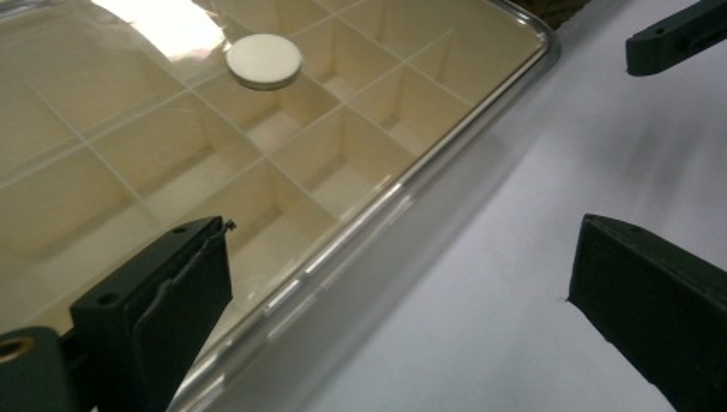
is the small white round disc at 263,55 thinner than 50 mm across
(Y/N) Y
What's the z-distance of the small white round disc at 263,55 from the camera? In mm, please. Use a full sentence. The depth at the small white round disc at 263,55 is 180 mm.
